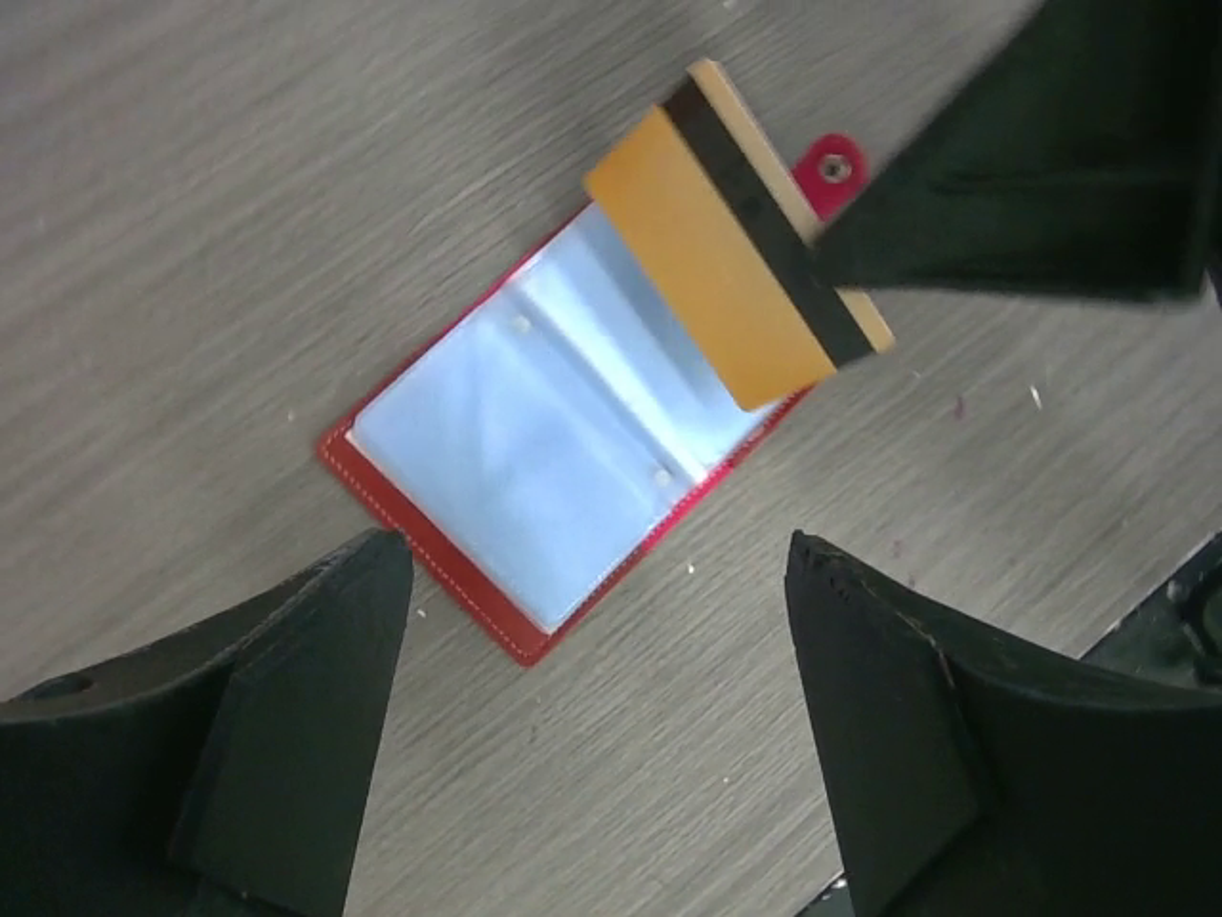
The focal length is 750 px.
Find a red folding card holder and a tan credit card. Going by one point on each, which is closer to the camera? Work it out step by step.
Red folding card holder: at (829, 172), depth ≈ 25.1 cm
Tan credit card: at (697, 191), depth ≈ 19.9 cm
Compare the depths: 19.9 < 25.1
Closer: tan credit card
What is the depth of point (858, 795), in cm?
10.7
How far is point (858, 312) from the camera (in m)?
0.193
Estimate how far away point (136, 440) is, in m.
0.235
